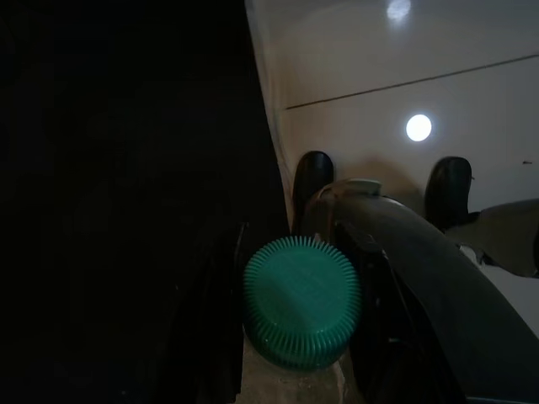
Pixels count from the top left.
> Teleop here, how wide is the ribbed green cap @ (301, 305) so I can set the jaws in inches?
roughly 1.1 inches
